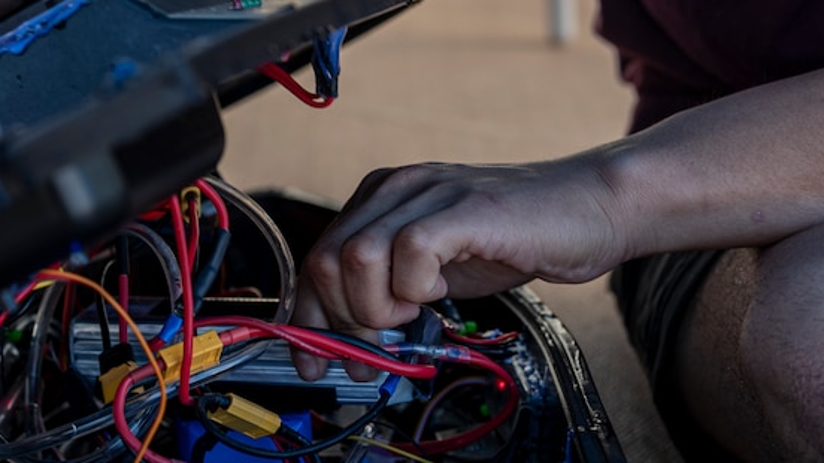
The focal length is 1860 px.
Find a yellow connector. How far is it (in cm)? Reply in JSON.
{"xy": [167, 365], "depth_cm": 68.6}
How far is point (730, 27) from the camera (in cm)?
86.6
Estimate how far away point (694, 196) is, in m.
0.730
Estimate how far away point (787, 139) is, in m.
0.728
